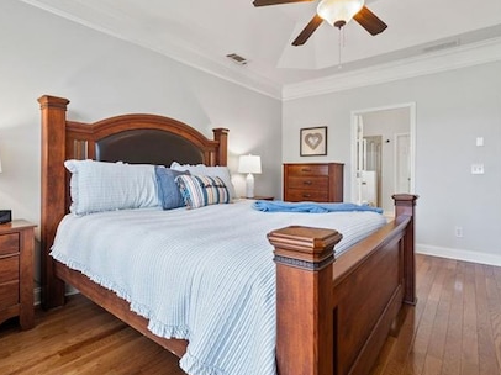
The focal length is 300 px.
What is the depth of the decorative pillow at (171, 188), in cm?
267.8
